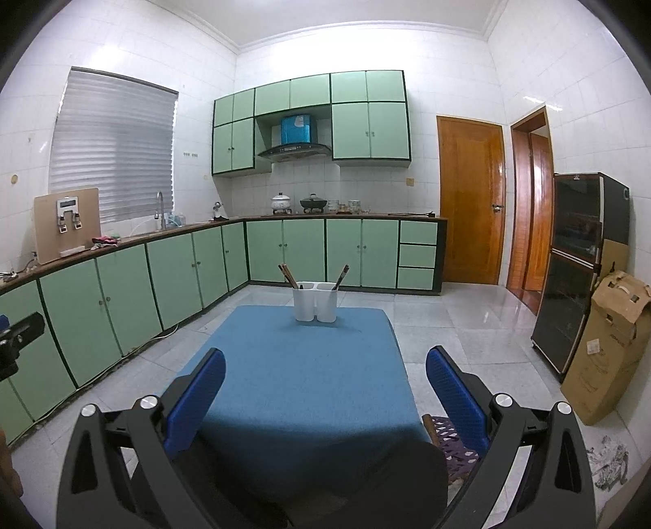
- depth at the range hood located at <295, 150>: 2.43 meters.
- depth at the surface at <462, 209>: 2.58 meters.
- depth at the surface at <131, 235>: 1.74 meters.
